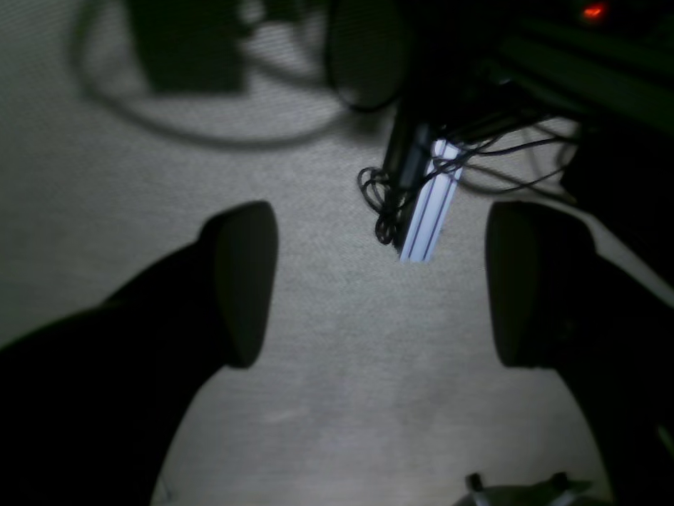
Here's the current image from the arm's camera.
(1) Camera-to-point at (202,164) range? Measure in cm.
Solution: 34.0 cm
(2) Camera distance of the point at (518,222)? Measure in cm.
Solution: 7.7 cm
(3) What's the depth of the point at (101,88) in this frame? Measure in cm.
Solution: 31.0 cm
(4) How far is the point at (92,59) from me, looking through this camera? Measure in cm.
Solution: 30.0 cm
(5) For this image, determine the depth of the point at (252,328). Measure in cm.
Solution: 9.5 cm
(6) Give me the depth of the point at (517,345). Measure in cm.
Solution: 7.8 cm
